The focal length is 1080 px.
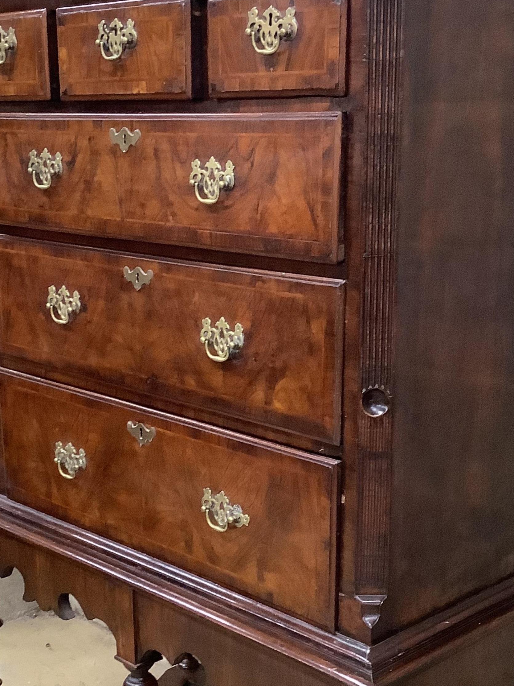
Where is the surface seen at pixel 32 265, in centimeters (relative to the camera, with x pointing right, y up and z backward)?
(-35, 12, -173)

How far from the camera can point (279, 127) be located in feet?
4.21

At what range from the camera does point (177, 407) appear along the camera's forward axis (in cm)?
152

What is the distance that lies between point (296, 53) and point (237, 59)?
11 cm

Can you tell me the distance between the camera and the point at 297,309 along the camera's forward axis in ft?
4.30

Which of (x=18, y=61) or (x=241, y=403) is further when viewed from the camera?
(x=18, y=61)

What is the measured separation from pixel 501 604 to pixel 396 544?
0.84 feet

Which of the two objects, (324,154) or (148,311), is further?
(148,311)

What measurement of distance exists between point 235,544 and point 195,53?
63cm

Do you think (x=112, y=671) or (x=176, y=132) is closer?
(x=176, y=132)

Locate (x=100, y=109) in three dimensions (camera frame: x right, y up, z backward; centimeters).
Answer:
(-22, 33, -157)

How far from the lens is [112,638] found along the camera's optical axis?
267cm

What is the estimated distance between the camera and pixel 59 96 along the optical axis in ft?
5.30

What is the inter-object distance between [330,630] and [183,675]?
40.0 inches

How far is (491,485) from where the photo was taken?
1436mm

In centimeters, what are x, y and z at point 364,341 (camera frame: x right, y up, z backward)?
(12, 0, -125)

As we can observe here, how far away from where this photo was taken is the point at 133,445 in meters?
1.59

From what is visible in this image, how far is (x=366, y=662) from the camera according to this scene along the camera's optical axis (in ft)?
4.17

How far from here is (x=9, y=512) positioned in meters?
1.84

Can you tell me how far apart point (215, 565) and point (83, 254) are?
50 cm

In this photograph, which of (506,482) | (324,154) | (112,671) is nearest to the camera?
(324,154)

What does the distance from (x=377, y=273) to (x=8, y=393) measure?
2.72 ft

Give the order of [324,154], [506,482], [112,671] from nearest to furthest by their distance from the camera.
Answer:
[324,154]
[506,482]
[112,671]
